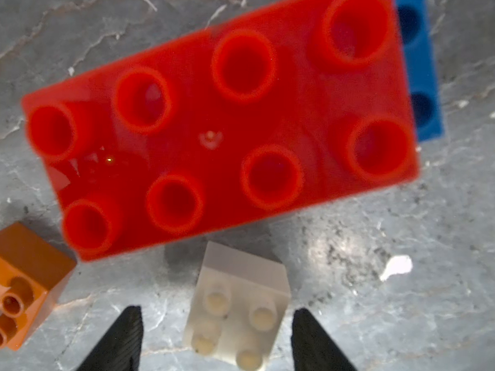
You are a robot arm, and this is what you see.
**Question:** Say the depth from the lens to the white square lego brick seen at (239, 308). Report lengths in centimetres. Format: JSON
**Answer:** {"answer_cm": 9.5}

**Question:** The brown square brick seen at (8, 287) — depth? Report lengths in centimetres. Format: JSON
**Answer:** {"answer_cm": 10.3}

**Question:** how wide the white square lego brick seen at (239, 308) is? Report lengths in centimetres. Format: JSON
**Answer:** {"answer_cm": 3.1}

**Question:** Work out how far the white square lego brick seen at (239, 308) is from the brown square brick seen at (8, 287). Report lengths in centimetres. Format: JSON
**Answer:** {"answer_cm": 8.5}

